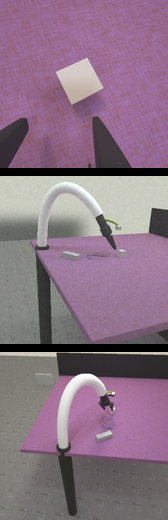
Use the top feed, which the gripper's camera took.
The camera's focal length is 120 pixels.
- the cube at (79, 81) horizontal offset from tool tip (m; use signs: + is right): 0.016
- measured depth of the cube at (79, 81) (m): 0.124
